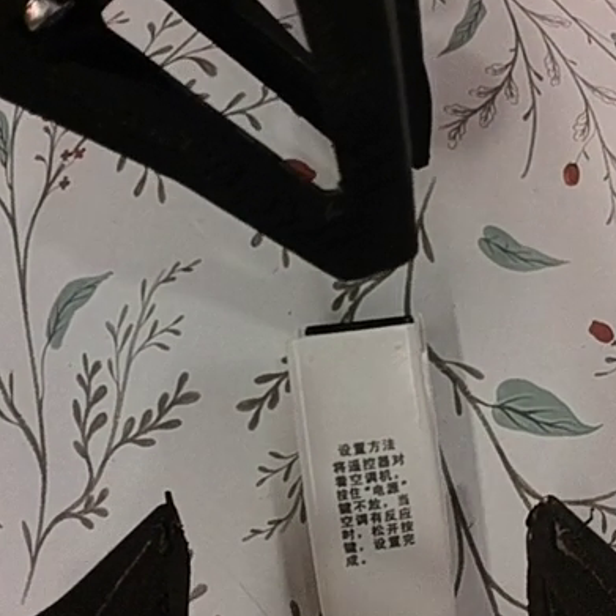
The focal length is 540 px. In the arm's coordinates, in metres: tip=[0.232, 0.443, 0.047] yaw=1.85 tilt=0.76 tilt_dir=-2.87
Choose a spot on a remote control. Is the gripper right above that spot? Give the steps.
Remote control: at (371, 487)
Where the gripper would land: (355, 521)
Gap right in the picture ≈ 0.003 m
Gap up in the picture ≈ 0.007 m
Picture right, in the arm's axes = (cos(yaw), sin(yaw)) = (cos(1.85), sin(1.85)) = (-0.276, 0.961)
Picture up, in the arm's axes = (-sin(yaw), cos(yaw)) = (-0.961, -0.276)
Move = gap right × picture right + gap up × picture up = 0.003 × (-0.276, 0.961) + 0.007 × (-0.961, -0.276) = (-0.008, 0.001) m
Target = tip + move = (0.232, 0.443) + (-0.008, 0.001) = (0.224, 0.444) m
Length of the move = √((-0.008)² + 0.001²) = 0.008 m
Lined up (within 0.02 m)? 0.008 < 0.02, so yes
